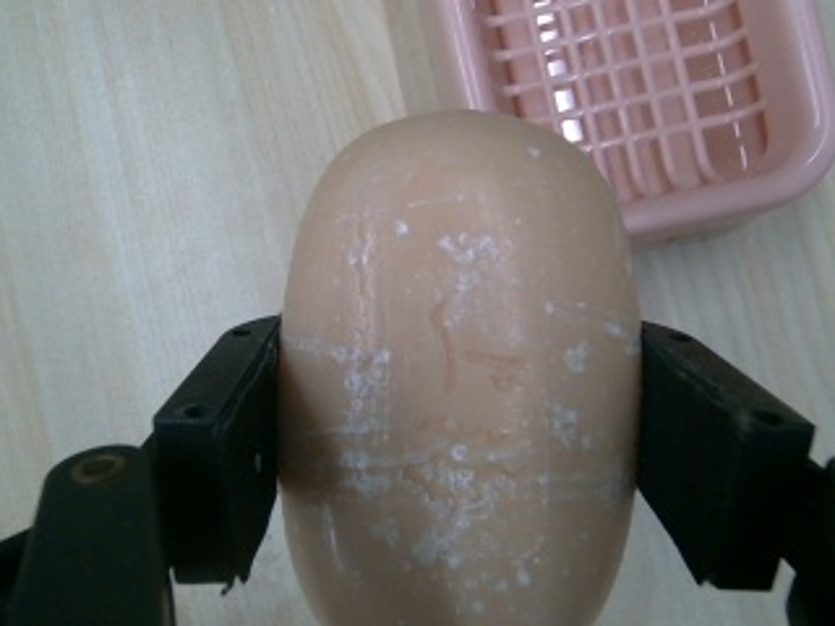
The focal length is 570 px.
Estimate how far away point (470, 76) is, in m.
0.133
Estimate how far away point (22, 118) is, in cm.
17.3
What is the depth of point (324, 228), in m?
0.078
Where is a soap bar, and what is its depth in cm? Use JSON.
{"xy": [460, 363], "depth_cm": 7.1}
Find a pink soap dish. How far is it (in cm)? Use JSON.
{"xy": [682, 84], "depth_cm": 14.7}
